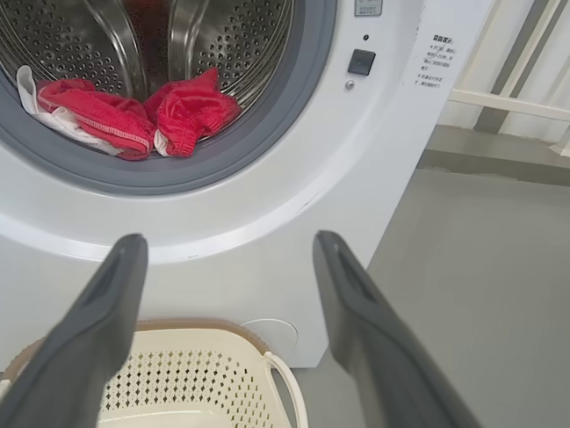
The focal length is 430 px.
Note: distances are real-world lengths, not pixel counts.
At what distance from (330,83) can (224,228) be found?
181 millimetres

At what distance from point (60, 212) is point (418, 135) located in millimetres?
361

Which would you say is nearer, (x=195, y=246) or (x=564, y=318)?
(x=195, y=246)

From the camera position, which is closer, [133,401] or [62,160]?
[62,160]

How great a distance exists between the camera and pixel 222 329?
51.1cm

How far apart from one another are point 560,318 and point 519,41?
889 mm

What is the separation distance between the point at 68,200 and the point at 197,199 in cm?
12.6

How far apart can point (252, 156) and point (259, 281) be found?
160 mm

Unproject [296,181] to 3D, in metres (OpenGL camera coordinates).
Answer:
(0.011, 0.033, -0.448)

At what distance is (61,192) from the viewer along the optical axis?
0.389 m

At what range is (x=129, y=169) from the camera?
16.09 inches

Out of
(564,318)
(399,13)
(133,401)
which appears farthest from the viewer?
(564,318)

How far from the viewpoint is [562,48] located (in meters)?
1.427

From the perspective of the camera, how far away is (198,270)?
471 mm

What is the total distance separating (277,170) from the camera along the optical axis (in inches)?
17.19

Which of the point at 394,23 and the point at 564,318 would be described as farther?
the point at 564,318

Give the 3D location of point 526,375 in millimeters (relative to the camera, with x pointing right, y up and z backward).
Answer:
(414, -280, -798)

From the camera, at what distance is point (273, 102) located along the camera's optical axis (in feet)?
1.315

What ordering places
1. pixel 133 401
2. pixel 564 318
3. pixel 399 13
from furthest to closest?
1. pixel 564 318
2. pixel 133 401
3. pixel 399 13

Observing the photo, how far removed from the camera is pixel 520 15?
138.0 cm

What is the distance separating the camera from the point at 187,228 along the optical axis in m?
0.447

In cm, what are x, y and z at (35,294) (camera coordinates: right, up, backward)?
(-26.6, -8.8, -43.0)

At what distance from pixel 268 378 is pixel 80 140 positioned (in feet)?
1.090
